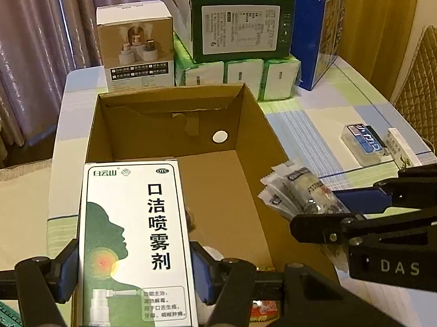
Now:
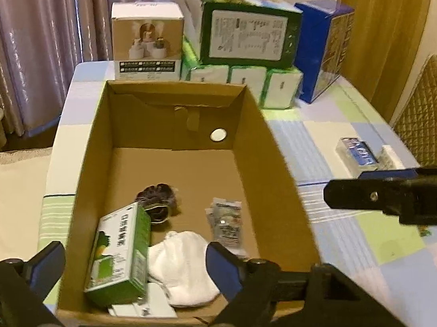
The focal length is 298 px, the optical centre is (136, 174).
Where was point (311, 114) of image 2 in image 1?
[312, 102]
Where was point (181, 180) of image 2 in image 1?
[185, 186]
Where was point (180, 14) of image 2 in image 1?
[168, 13]
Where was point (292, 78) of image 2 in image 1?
[290, 68]
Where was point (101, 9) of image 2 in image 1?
[87, 11]
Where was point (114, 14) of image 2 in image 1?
[100, 21]
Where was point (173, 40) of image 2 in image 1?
[163, 40]
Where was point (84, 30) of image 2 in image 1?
[72, 34]
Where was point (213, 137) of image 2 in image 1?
[215, 139]
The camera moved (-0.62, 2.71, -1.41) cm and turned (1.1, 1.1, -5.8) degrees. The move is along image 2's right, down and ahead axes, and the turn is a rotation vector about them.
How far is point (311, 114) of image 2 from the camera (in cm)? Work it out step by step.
In image 1: (312, 102)
Lens distortion: too large to triangulate
Estimated depth ~ 58.2 cm
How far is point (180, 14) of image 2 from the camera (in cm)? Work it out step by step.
In image 1: (168, 13)
Lens distortion: too large to triangulate
Estimated depth ~ 49.6 cm
